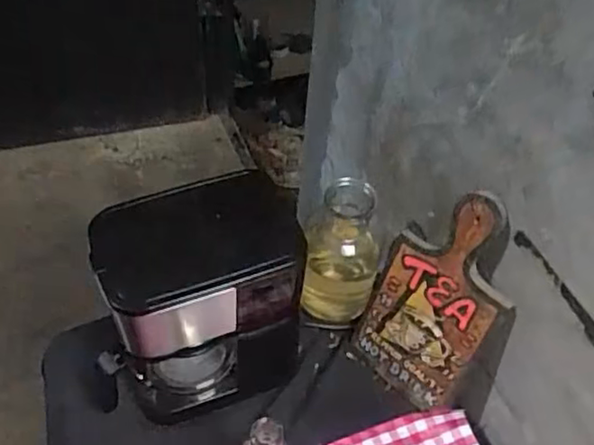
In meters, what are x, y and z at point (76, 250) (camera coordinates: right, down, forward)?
(-0.641, 0.083, 1.836)

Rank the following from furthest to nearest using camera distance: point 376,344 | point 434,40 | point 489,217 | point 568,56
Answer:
point 376,344 > point 434,40 > point 489,217 > point 568,56

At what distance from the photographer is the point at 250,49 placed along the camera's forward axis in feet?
8.233

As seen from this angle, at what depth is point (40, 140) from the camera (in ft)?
6.962

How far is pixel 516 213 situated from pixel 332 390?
13.37 inches

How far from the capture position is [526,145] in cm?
60.7

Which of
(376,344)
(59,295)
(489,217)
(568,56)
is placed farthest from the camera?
(59,295)

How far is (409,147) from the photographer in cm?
82.4

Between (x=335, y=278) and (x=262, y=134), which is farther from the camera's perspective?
(x=262, y=134)

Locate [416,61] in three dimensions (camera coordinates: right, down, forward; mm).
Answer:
(141, -190, 764)

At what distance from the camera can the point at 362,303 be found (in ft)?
2.832

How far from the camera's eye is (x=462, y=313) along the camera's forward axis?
709 millimetres

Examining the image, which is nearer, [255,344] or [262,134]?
[255,344]

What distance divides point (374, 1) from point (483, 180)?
0.299 metres

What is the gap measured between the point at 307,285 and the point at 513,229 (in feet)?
0.998

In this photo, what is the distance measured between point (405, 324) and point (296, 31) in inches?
91.46

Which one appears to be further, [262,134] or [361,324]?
[262,134]

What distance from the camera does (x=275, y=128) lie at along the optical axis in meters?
2.583

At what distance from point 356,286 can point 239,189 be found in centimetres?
24.8

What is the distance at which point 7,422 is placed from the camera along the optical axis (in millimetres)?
1472

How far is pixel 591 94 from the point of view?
52.0 centimetres

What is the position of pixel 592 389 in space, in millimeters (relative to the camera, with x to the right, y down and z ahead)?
(265, 150, 590)

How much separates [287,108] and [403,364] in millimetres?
2009
